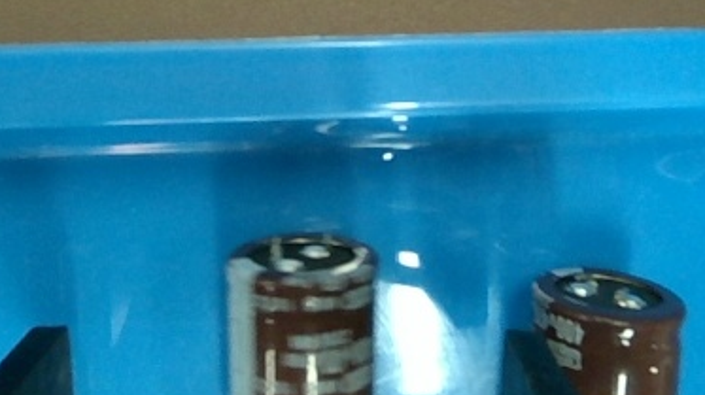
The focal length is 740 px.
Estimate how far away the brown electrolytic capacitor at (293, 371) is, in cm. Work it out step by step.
True size ~ 2.8 cm
Endpoints: (229, 371), (373, 371)
Size in pixels = 373 - 229 = 144 px
Distance = focal length * true size / size in pixels = 740 * 2.8 / 144 = 14.4 cm
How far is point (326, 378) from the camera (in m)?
0.133
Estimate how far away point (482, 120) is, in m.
0.138
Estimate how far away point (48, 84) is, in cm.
12.3
